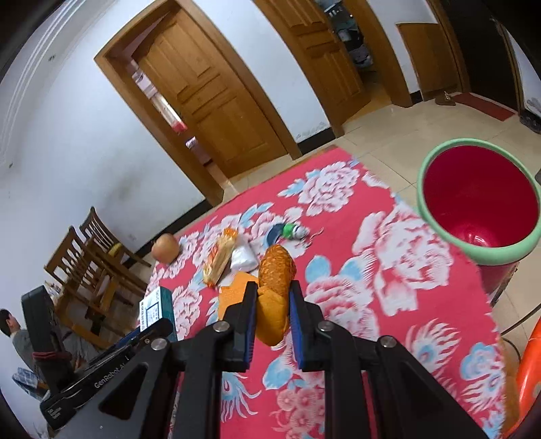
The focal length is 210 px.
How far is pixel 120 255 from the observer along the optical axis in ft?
5.299

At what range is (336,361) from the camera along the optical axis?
5.7cm

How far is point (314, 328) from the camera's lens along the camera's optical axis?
77 mm

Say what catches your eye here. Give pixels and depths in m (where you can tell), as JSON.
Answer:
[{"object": "round plastic bin", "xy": [473, 257]}, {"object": "orange peel", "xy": [274, 290], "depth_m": 0.110}, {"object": "red bin", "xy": [473, 203]}]

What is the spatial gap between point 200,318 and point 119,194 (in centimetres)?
211.6

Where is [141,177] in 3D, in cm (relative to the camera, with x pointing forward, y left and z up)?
(166.4, 125.2, 55.1)

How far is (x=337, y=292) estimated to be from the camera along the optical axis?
20.4 cm

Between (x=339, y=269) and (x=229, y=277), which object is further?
(x=229, y=277)

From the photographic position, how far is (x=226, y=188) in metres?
2.135

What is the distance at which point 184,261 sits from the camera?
16.72 inches

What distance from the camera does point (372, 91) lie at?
7.136 ft

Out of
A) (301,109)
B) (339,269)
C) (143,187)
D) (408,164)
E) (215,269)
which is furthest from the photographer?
(143,187)

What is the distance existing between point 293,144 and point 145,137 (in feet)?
4.340

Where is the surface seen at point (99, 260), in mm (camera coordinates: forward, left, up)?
(1208, 1345, -198)

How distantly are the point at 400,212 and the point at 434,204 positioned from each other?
0.189 meters

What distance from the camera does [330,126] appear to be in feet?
5.241

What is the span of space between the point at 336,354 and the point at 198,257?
385 millimetres

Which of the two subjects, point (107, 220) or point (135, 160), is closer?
point (135, 160)
